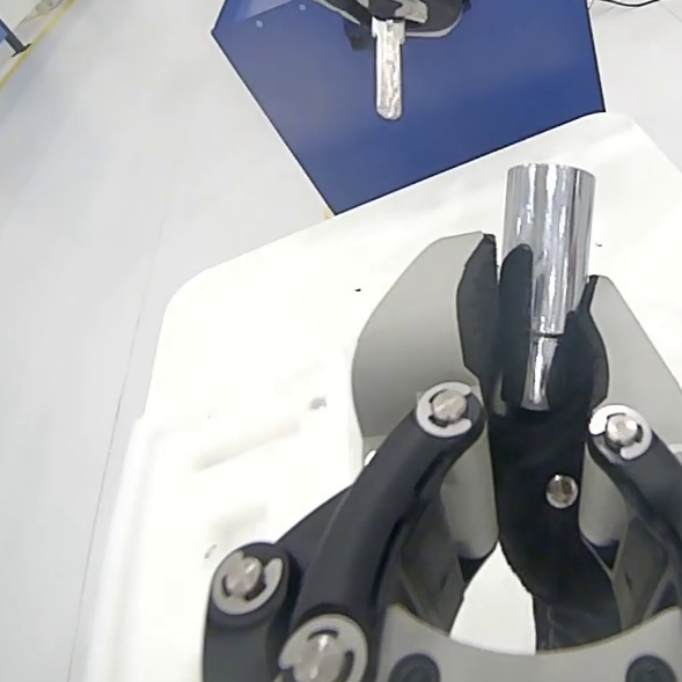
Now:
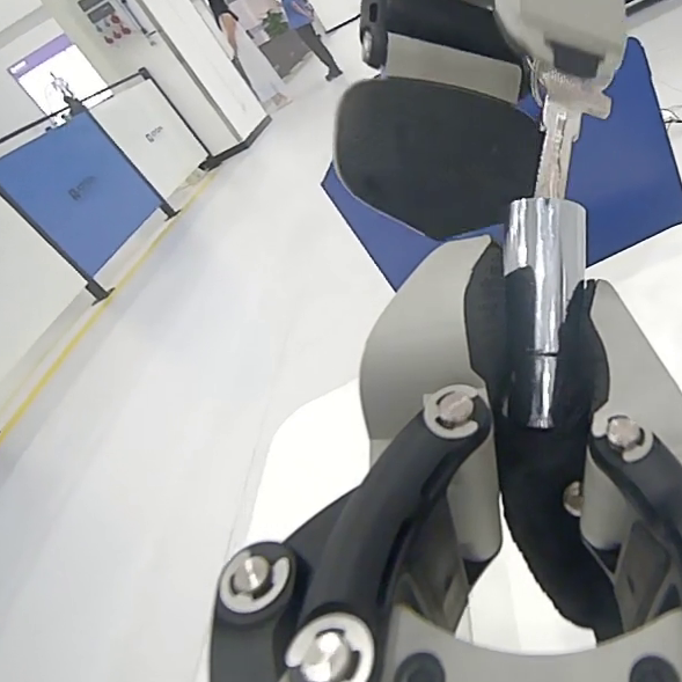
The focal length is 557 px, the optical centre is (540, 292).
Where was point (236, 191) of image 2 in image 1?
[97, 25]
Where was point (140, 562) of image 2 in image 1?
[20, 429]
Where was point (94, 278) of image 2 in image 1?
out of view
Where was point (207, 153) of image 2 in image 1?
out of view
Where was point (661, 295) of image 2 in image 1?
hidden
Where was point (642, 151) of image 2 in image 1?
[562, 33]
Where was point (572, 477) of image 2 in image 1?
moved
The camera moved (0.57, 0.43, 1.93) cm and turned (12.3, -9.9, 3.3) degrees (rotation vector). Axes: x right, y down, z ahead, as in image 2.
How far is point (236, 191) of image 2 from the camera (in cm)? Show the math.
In image 1: (97, 25)
Lens distortion: too large to triangulate
Depth ≈ 457.2 cm
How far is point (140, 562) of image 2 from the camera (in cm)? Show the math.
In image 1: (20, 429)
Lens distortion: too large to triangulate
Depth ≈ 150.0 cm
